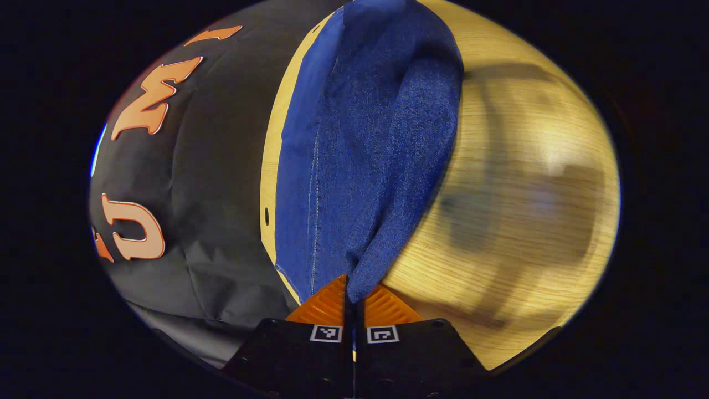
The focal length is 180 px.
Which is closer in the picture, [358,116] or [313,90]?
[358,116]

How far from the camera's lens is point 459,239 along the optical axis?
3.38 inches

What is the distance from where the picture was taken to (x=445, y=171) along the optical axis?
0.091m

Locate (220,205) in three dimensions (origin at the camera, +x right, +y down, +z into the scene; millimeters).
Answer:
(-524, 9, 532)

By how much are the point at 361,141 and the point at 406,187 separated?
0.057m

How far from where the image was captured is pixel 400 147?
0.325 ft

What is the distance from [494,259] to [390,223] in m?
0.068

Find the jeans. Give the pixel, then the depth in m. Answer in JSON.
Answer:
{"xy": [360, 166], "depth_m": 0.134}

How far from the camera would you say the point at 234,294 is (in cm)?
53.0

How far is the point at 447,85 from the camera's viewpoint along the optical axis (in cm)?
7.1

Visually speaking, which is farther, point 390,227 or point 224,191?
point 224,191

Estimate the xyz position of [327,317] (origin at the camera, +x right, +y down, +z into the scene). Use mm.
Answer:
(-17, 71, 78)

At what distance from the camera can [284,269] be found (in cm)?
31.6

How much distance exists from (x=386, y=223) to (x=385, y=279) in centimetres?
5.5

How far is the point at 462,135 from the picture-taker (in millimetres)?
80

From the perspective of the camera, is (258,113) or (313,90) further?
(258,113)

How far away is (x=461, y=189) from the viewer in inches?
3.33

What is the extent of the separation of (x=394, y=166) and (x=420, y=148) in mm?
20
